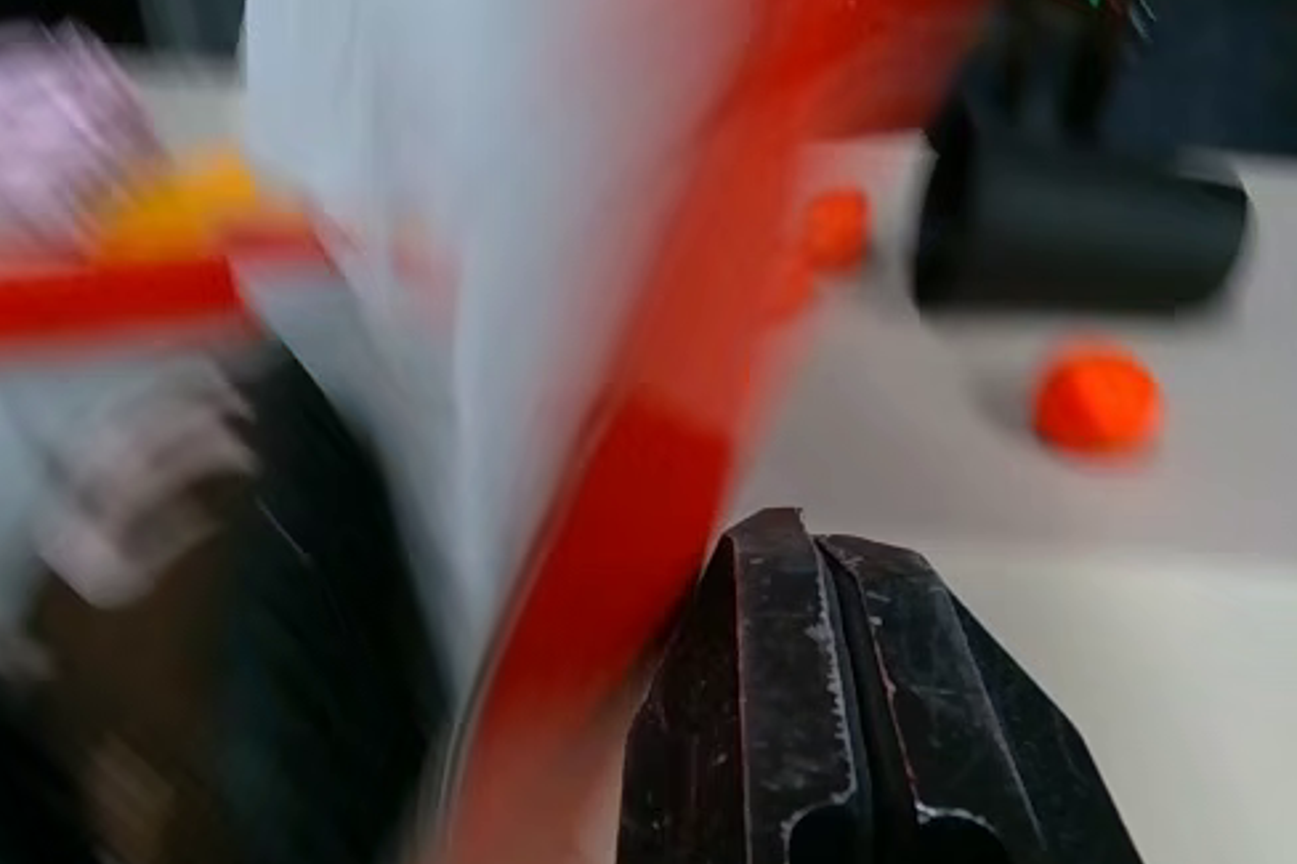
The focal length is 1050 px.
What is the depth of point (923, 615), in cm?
7.7
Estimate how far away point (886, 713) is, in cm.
6.6
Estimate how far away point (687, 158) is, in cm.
10.8
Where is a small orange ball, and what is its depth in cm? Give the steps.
Position in the image: (1096, 392)
Endpoints: (1032, 401), (1160, 401)
Size in pixels = 1160 - 1032 = 128 px
Actual size ≈ 4.3 cm
Depth = focal length * actual size / size in pixels = 1050 * 4.3 / 128 = 35.3 cm
